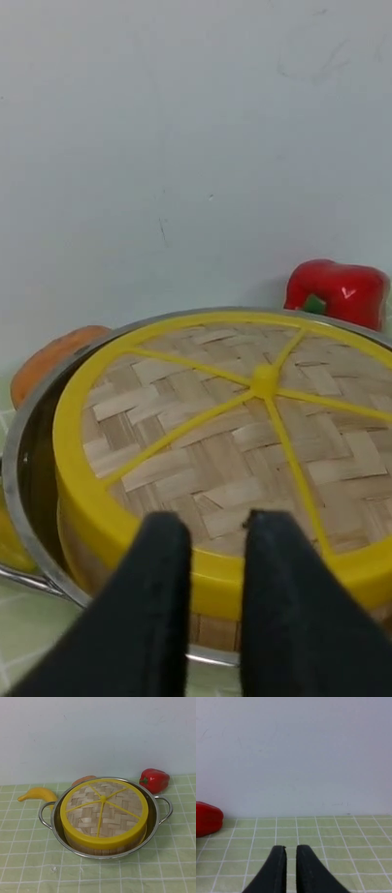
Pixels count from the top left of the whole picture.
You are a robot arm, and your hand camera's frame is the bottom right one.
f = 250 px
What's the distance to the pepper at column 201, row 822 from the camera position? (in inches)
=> 20.2 in.
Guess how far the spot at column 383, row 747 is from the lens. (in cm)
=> 54.5 cm.
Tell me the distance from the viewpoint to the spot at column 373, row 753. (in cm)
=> 55.2 cm.
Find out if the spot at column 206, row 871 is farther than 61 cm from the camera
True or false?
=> False.
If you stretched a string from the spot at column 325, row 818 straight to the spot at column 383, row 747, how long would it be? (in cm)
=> 20.1 cm.
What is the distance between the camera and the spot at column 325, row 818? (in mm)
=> 590 mm.
